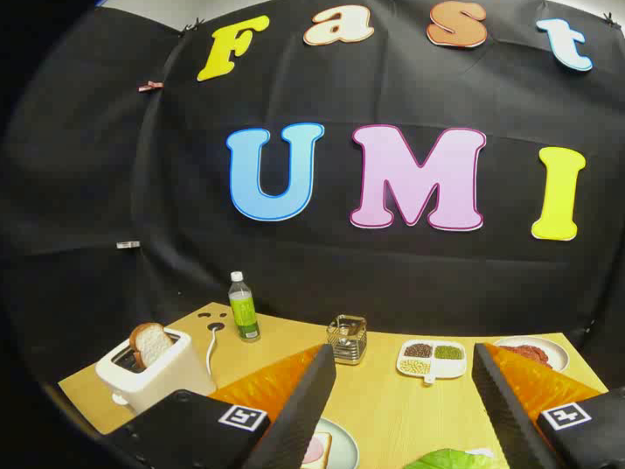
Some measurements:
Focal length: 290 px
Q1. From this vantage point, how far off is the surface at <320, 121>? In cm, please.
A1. 75.6 cm

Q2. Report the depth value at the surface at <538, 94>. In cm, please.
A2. 52.6 cm

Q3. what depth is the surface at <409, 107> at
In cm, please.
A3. 66.0 cm

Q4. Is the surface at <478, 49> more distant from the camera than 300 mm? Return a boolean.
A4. True

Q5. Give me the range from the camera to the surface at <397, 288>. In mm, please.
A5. 743 mm

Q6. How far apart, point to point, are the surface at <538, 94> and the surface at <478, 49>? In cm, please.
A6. 24.1 cm

